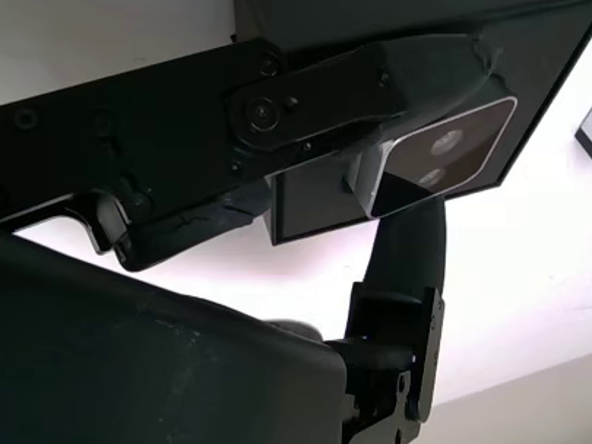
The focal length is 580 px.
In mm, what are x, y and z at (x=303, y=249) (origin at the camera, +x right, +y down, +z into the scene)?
(4, 13, 275)

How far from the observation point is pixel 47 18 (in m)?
0.142

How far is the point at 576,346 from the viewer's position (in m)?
0.693

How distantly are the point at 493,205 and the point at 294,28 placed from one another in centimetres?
20.9

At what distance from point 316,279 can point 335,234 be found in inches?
1.73

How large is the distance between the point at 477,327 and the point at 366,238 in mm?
243

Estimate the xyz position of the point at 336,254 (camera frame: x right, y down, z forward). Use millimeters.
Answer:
(21, 16, 292)

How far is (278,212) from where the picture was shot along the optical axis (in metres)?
0.171

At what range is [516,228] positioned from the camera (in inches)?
13.10

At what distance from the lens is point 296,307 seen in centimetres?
32.8

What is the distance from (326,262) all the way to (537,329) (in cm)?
35.0

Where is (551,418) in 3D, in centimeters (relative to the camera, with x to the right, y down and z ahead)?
(36.5, 28.0, 81.5)

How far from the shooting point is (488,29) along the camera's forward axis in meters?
0.131

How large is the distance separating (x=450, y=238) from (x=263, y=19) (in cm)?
22.0

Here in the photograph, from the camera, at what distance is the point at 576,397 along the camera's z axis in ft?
2.659

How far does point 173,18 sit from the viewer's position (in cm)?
15.3

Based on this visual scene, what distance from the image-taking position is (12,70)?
0.494ft
